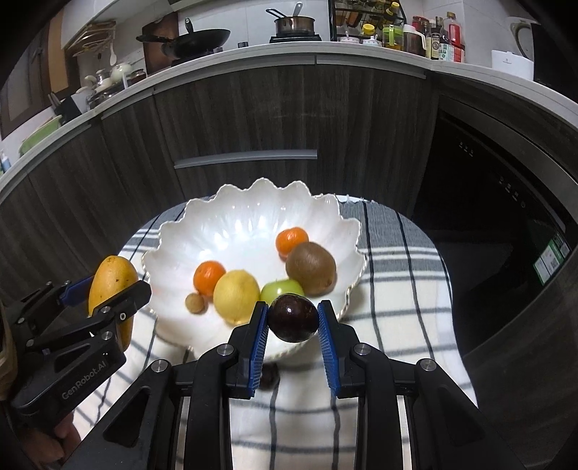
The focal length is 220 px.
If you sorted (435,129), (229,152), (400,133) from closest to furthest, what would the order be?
(435,129) → (400,133) → (229,152)

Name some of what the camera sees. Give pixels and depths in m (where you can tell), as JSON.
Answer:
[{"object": "mango", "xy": [112, 286], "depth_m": 0.120}, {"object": "green fruit", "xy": [282, 289]}, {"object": "yellow fruit", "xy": [237, 297], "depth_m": 0.221}, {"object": "small dark fruit", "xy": [269, 376], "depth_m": 0.195}, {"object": "dark purple round fruit", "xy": [293, 318], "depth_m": 0.104}, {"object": "kiwi", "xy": [311, 268], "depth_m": 0.243}]

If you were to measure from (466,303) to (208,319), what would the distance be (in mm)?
658

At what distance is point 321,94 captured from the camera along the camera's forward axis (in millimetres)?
568

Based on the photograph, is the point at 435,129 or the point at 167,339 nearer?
the point at 167,339

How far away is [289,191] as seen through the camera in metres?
0.342

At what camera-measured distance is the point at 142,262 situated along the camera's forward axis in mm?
244

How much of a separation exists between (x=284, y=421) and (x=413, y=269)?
0.865ft

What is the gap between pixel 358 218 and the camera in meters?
0.378

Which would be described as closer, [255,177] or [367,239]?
[367,239]

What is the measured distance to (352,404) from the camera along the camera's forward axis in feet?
0.599

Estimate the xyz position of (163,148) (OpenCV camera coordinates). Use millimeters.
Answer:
(-526, -409, 731)

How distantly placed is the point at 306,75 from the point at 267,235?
54.2 cm

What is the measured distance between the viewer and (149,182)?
0.853m

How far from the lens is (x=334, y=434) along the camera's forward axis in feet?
0.528

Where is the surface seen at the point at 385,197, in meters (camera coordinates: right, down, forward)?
(0.374, -0.205, 0.820)

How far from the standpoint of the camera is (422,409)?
45 millimetres

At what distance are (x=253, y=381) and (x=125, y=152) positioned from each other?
110.5cm
